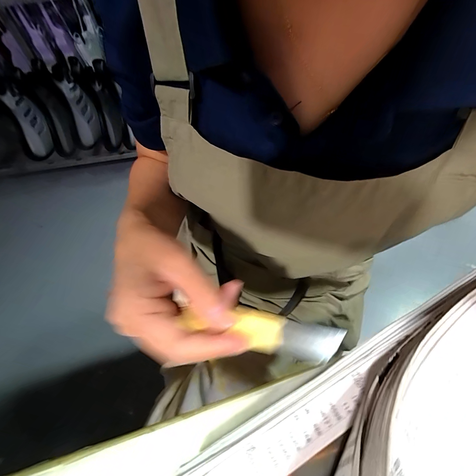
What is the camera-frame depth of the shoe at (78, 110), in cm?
120.3
